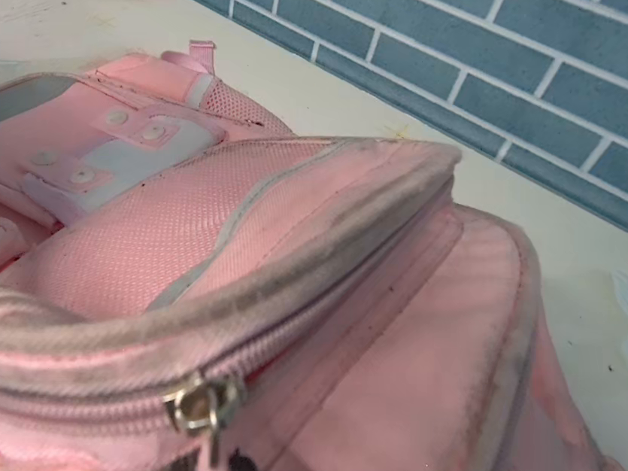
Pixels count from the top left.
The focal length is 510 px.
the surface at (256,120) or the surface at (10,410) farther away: surface at (256,120)
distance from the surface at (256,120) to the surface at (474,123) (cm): 23.7
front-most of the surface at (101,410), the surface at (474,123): surface at (101,410)
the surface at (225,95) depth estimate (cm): 39.3
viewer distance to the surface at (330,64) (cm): 56.7
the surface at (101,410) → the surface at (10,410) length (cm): 2.2
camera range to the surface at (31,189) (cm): 26.4
